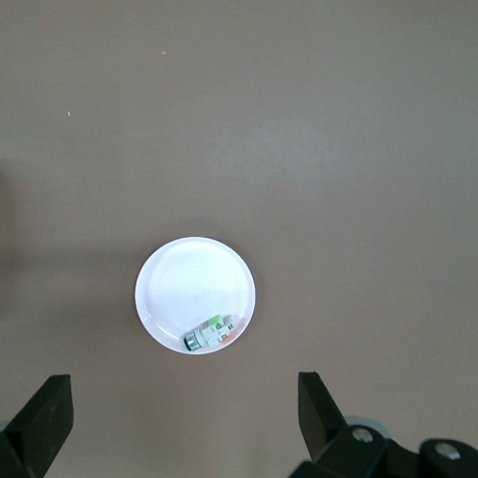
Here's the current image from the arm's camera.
[INFO] forward distance from the jaw tips along the gripper's axis to the white plate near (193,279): 438 mm
